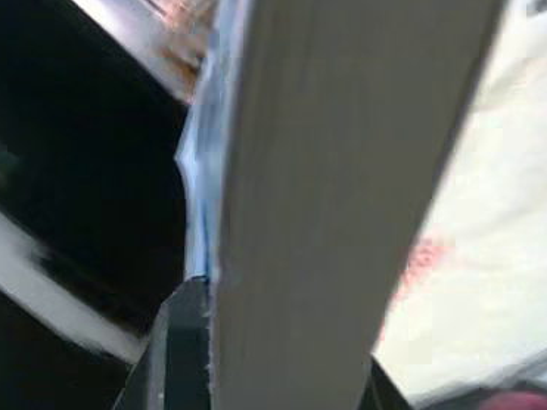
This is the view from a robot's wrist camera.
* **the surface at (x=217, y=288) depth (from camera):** 6.0 centimetres
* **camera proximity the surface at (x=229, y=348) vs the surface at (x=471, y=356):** the surface at (x=229, y=348)
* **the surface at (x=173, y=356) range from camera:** 7.8 centimetres
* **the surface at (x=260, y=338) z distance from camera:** 6.1 centimetres
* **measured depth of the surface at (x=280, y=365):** 6.2 centimetres
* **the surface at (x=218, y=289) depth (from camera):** 6.0 centimetres
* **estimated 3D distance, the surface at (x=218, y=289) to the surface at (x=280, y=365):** 1.0 centimetres
